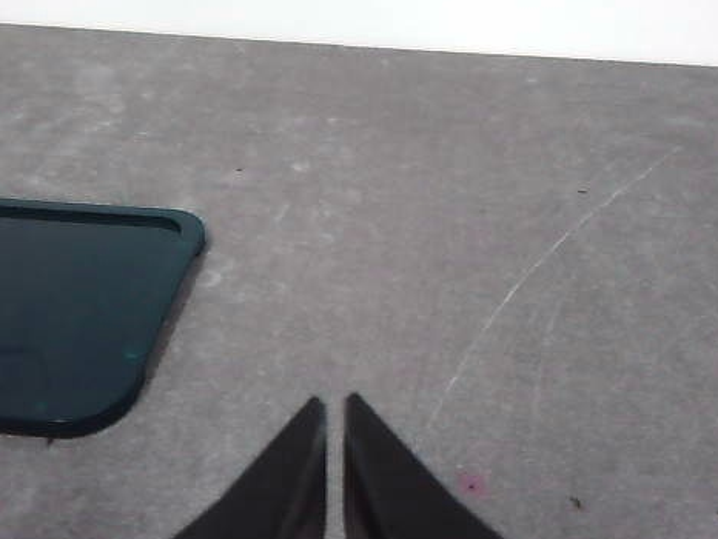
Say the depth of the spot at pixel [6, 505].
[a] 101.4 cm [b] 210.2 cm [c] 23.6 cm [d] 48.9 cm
[c] 23.6 cm
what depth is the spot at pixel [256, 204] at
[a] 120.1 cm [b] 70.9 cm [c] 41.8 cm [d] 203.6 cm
[c] 41.8 cm
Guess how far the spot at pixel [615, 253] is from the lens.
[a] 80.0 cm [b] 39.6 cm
[b] 39.6 cm
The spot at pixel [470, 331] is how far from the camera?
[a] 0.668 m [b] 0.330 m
[b] 0.330 m
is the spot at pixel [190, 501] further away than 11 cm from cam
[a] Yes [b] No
[a] Yes
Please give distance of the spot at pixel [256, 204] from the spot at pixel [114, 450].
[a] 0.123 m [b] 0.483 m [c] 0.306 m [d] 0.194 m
[d] 0.194 m
